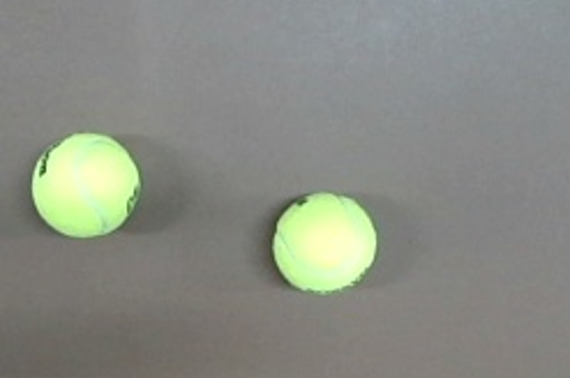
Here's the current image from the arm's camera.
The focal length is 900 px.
### check: width of the tennis ball near <88, 183> < 14 centimeters?
Yes.

### How much distance separates the camera from the tennis ball near <88, 183> in centimeters?
54.8 centimeters.

